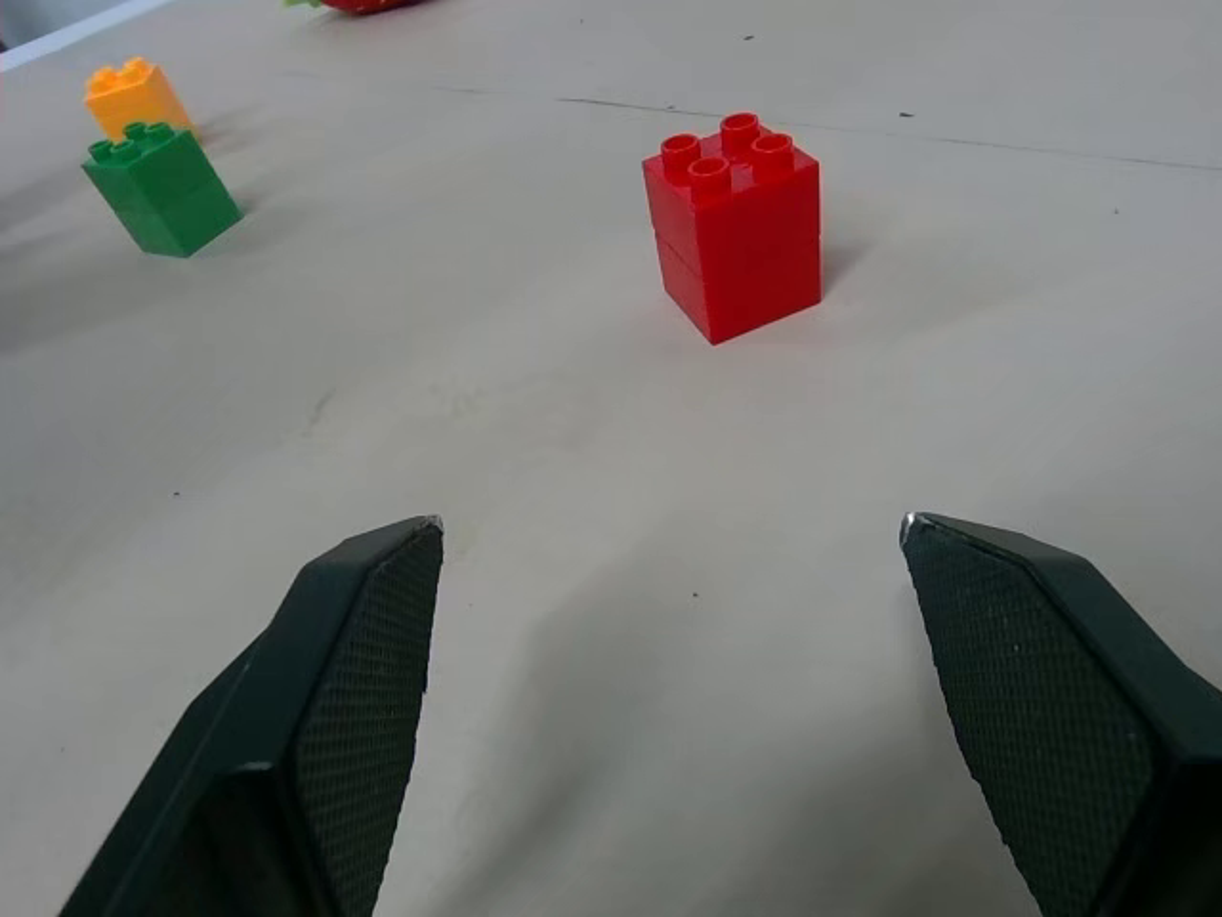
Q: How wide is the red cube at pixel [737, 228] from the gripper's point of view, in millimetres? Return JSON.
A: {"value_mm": 39}
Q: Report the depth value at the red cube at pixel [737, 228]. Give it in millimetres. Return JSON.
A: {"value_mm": 162}
